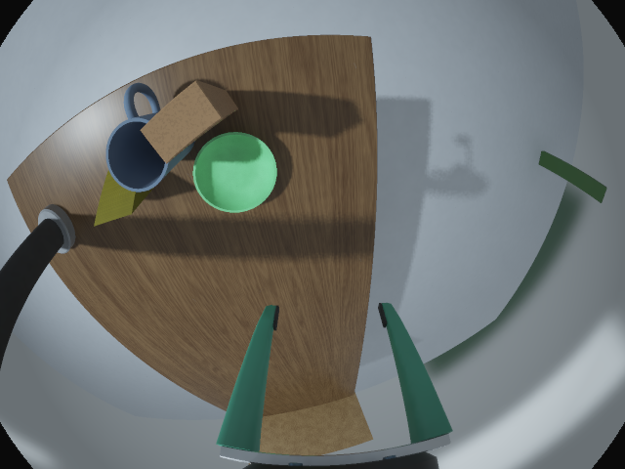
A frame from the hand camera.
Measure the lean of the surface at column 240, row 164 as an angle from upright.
approximately 90 deg

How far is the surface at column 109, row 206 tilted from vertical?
approximately 32 deg

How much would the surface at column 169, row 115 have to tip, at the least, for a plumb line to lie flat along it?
approximately 90 deg

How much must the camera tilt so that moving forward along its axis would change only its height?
approximately 37 deg

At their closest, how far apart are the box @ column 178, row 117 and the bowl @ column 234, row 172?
approximately 0.4 inches

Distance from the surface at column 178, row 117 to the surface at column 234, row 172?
approximately 6.8 inches

